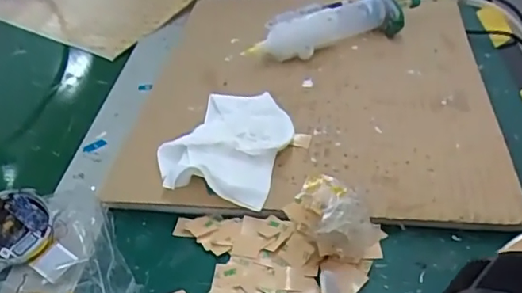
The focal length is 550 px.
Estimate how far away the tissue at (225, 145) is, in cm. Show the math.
Opposite edges: (159, 146), (286, 146)
Real span ≈ 8.3 cm
Apparent span = 286 − 159 = 127 px
Depth = focal length × real span / apparent span = 550 × 8.3 / 127 = 35.9 cm
